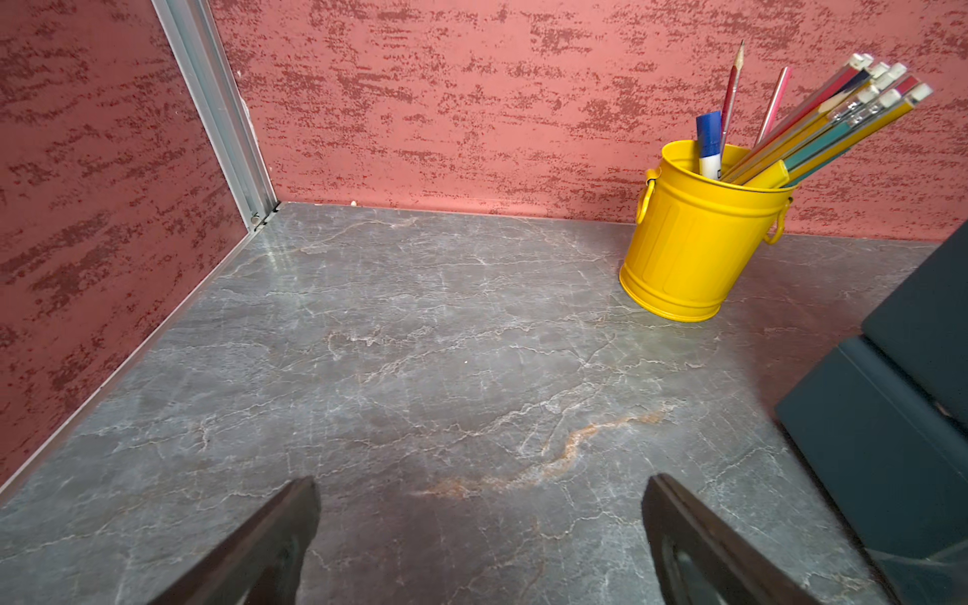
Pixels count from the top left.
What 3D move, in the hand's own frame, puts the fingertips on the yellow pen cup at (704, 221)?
right by 16.4 cm, up by 2.4 cm, forward by 18.4 cm
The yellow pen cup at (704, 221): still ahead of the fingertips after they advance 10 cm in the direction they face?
yep
